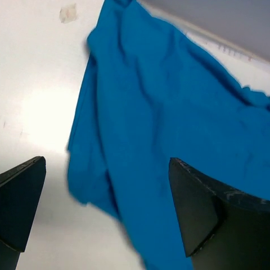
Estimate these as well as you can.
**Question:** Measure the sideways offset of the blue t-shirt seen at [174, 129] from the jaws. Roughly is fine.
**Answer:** 4 in to the right.

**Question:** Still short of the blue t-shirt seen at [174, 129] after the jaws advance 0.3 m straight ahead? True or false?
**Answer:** False.

